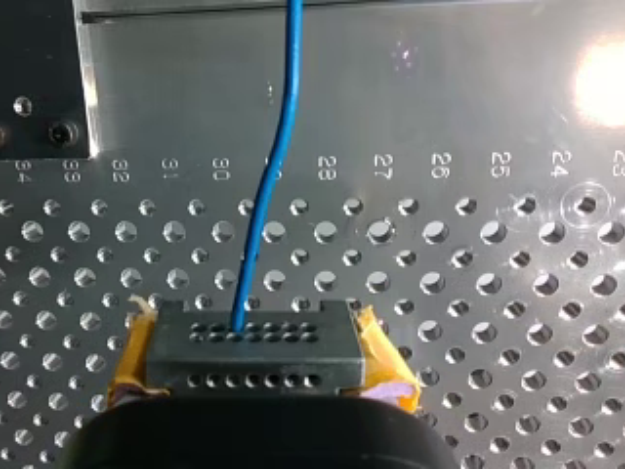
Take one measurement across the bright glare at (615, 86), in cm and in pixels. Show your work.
Real span ≈ 2.7 cm
Edge pixels: (615, 43), (615, 126)
Span in pixels = 126 - 43 = 83 px
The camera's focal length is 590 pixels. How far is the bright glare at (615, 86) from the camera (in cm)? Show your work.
Distance from the camera = focal length × real span / span in pixels = 590 × 2.7 / 83 = 19.2 cm
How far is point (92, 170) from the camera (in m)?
0.231
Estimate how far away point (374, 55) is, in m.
0.203
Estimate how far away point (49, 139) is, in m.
0.221
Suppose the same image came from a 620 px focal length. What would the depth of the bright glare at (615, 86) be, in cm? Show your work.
Distance from the camera = focal length × real span / span in pixels = 620 × 2.7 / 83 = 20.2 cm
